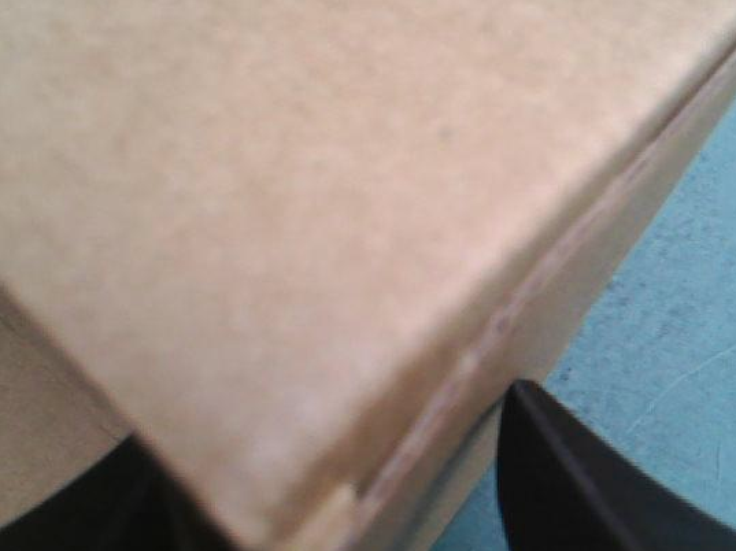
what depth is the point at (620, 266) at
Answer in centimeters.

Approximately 26.5 centimeters.

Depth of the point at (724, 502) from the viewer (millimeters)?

It's roughly 232 millimeters from the lens.

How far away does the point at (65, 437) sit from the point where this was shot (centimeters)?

24.8 centimeters, roughly.

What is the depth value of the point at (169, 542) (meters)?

It's about 0.093 meters away.

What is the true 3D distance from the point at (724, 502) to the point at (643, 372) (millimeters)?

Just about 48 millimeters.

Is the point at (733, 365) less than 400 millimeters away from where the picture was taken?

Yes.

